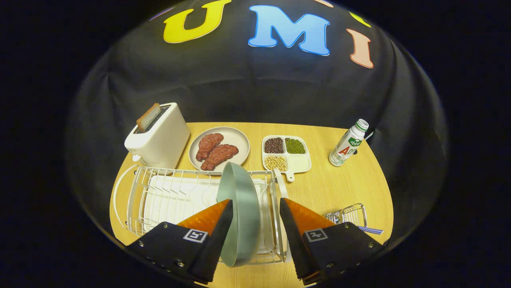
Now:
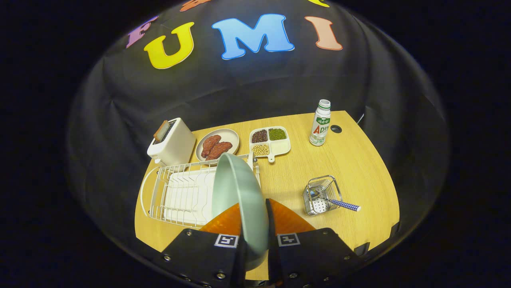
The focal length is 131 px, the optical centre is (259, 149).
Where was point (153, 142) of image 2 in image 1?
[134, 130]
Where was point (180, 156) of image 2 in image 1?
[167, 155]
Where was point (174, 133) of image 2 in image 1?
[164, 122]
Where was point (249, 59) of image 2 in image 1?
[278, 52]
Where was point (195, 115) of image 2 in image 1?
[195, 102]
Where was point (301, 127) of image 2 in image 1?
[319, 141]
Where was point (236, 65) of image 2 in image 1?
[261, 55]
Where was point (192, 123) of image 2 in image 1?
[189, 113]
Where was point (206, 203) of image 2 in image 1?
hidden
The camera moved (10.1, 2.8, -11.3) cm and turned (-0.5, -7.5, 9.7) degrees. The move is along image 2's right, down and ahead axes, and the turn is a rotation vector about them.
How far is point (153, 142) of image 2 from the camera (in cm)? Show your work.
Same point in image 1: (134, 130)
Lens distortion: too large to triangulate
Estimated depth ≈ 40.2 cm
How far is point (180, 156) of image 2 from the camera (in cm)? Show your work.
Same point in image 1: (167, 155)
Lens distortion: too large to triangulate
Estimated depth ≈ 46.5 cm
